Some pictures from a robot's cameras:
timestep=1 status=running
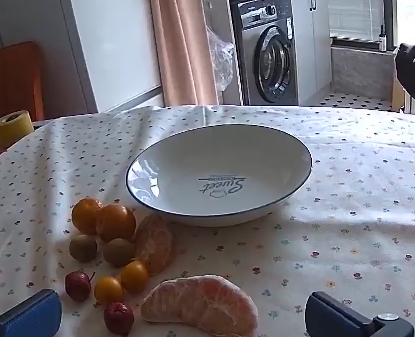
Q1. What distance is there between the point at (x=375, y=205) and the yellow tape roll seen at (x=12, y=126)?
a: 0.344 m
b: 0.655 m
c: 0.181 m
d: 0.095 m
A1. b: 0.655 m

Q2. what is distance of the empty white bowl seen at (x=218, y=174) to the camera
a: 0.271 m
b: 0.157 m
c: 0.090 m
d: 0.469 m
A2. d: 0.469 m

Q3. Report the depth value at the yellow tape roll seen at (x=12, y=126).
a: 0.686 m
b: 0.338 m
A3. a: 0.686 m

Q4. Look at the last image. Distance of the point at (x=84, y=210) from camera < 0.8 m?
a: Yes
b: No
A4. a: Yes

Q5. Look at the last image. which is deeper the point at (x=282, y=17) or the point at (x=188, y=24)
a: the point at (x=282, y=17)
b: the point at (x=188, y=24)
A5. a: the point at (x=282, y=17)

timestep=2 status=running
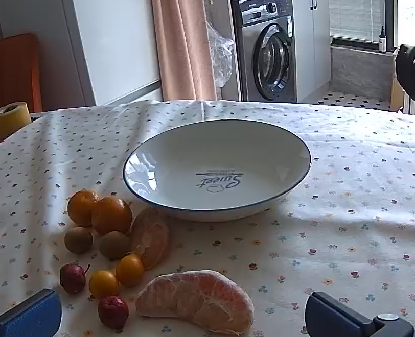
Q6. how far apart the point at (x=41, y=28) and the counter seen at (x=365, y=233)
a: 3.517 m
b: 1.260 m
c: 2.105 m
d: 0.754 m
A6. b: 1.260 m

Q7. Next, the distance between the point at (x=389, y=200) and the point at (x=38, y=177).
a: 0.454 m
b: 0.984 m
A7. a: 0.454 m

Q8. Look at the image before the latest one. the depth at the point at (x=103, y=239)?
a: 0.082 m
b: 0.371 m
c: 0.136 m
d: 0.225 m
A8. b: 0.371 m

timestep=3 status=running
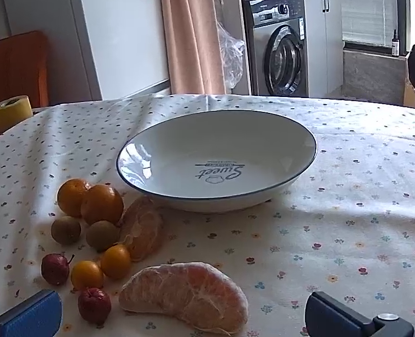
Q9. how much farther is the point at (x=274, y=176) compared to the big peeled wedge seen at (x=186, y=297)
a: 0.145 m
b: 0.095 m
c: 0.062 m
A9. a: 0.145 m

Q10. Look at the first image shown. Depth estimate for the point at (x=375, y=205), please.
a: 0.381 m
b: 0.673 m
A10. a: 0.381 m

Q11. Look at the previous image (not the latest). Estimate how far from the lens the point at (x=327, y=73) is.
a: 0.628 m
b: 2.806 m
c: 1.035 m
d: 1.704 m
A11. b: 2.806 m

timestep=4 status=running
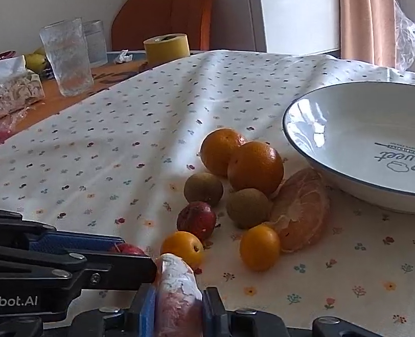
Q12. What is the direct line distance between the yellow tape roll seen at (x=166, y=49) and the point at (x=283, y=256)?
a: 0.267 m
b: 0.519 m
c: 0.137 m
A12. b: 0.519 m

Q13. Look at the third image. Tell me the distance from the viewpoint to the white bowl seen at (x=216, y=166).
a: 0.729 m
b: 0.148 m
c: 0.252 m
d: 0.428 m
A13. d: 0.428 m

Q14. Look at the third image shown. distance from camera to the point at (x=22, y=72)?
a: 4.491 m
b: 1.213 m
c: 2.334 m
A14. b: 1.213 m

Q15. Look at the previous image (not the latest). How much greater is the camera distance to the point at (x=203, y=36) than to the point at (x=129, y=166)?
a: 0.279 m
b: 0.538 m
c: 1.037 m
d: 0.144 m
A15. c: 1.037 m

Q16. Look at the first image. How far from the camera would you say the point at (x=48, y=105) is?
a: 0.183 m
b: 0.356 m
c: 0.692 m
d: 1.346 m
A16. d: 1.346 m

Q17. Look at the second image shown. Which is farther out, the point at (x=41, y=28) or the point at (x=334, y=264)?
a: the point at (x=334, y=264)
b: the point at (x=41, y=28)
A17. b: the point at (x=41, y=28)

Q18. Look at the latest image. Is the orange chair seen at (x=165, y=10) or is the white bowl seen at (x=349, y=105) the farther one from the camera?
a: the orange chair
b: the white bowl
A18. a: the orange chair

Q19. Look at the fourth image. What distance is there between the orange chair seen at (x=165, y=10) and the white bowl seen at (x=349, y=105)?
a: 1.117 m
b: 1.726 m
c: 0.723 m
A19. a: 1.117 m

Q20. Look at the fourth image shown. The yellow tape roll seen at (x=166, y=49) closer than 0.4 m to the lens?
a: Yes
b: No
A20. b: No

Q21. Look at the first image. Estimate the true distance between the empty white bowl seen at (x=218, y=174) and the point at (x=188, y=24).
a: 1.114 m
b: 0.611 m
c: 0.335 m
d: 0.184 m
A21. a: 1.114 m

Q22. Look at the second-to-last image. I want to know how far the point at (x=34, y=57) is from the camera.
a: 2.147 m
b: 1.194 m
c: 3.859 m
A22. b: 1.194 m

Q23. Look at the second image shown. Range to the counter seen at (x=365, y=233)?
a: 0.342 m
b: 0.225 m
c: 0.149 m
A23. a: 0.342 m

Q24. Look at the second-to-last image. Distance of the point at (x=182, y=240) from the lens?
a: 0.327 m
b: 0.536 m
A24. a: 0.327 m

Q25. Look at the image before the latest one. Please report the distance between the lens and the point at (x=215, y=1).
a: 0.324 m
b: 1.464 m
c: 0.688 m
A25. b: 1.464 m

